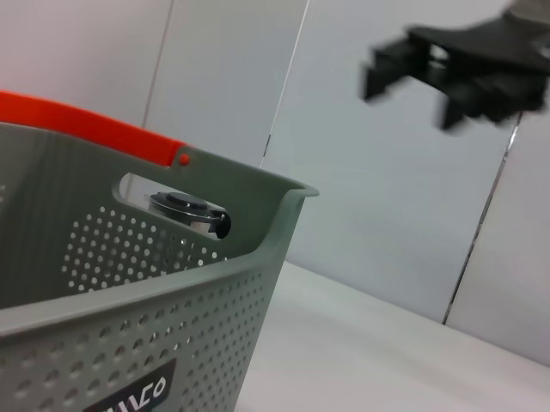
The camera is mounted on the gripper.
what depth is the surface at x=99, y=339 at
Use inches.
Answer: 7.1 inches
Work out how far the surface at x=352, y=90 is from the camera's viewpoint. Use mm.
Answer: 852 millimetres
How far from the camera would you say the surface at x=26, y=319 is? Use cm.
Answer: 14.4 centimetres
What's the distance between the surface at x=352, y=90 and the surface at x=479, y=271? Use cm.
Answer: 34.5 centimetres
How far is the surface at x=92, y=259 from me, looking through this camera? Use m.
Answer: 0.442 metres
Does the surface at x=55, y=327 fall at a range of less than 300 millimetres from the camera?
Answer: yes
